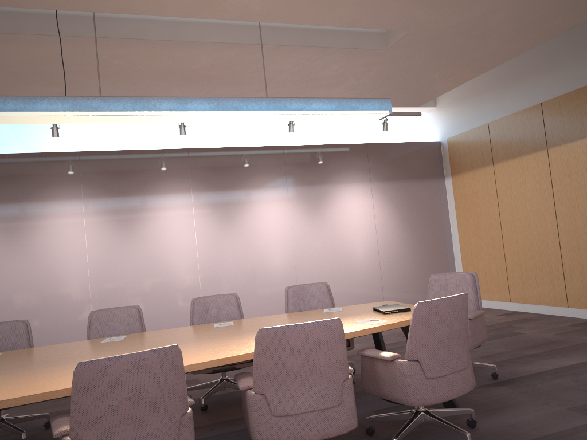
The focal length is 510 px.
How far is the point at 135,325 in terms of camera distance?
4.81 meters

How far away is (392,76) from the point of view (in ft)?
18.2

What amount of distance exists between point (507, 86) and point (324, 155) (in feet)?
9.94

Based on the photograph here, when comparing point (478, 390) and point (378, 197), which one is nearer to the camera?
point (478, 390)

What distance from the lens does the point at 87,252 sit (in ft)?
23.7

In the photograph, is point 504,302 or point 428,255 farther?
point 428,255

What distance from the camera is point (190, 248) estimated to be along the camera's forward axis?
304 inches

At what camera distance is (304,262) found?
833 centimetres

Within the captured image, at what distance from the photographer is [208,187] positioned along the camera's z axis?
25.9ft

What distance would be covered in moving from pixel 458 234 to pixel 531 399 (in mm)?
5472

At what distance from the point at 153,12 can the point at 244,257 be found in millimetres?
4879

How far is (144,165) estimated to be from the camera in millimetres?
7601

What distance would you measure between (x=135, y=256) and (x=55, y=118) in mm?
4188

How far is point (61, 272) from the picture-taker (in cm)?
709

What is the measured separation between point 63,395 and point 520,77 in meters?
7.38

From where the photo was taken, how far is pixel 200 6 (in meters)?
3.55

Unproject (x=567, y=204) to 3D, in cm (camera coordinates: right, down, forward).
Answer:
(375, -21, 696)

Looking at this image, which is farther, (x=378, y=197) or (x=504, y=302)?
(x=378, y=197)

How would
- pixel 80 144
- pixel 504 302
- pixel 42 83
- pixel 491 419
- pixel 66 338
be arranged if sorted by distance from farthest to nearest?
pixel 504 302 > pixel 80 144 > pixel 66 338 > pixel 42 83 > pixel 491 419

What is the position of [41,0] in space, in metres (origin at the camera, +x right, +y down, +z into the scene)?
(-1.62, -1.41, 3.27)

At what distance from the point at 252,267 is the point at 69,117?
484 cm

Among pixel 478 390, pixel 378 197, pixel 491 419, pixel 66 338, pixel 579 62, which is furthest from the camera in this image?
pixel 378 197

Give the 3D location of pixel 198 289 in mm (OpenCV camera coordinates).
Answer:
(-1440, 1048, 7715)
